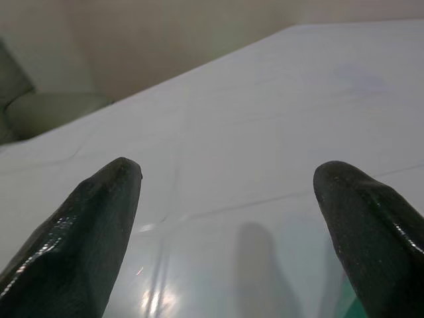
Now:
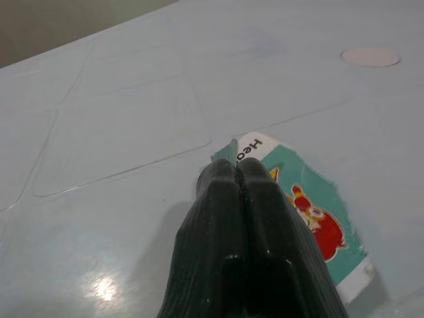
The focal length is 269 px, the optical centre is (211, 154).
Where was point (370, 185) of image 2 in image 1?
out of view
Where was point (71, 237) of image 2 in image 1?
[227, 265]
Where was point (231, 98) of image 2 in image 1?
[351, 142]
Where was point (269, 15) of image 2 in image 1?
[372, 53]
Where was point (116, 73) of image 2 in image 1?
[229, 110]
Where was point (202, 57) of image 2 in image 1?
[310, 97]
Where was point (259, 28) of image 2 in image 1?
[364, 67]
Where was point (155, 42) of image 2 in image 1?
[258, 81]
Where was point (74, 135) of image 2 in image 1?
[206, 168]
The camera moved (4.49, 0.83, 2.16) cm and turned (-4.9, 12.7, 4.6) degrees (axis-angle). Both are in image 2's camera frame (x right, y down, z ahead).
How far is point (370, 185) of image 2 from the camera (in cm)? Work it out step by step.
In image 1: out of view, so can't triangulate
Depth by eye ≈ 12.6 cm
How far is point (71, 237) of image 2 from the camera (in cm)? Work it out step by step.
In image 1: (227, 265)
Lens distortion: small
Corrected for the turn = (227, 265) rotated by (4.9, -12.7, -4.6) degrees = (175, 240)
Parallax in x = 175 - 71 = 104 px
Pixels from centre = 175 - 211 = -36 px
Depth = (focal length × move right - pixels from centre × move ahead) / parallax = (269 × 4.49 - (-36) × 2.16) / 104 = (1207.81 - (-77.76)) / 104 = 1285.57 / 104 = 12.4 cm
